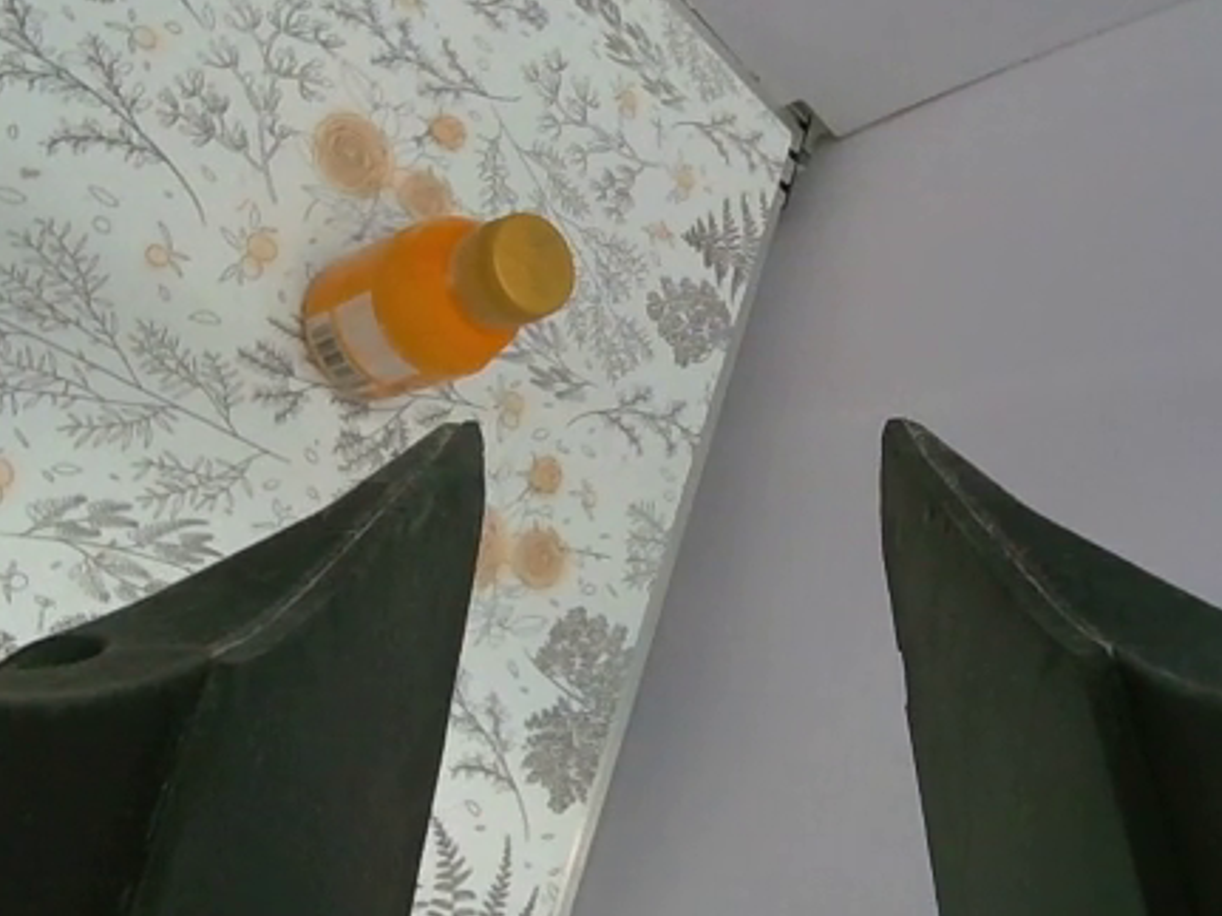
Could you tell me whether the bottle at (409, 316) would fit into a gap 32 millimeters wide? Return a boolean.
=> False
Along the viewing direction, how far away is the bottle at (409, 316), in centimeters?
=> 41.6 centimeters.
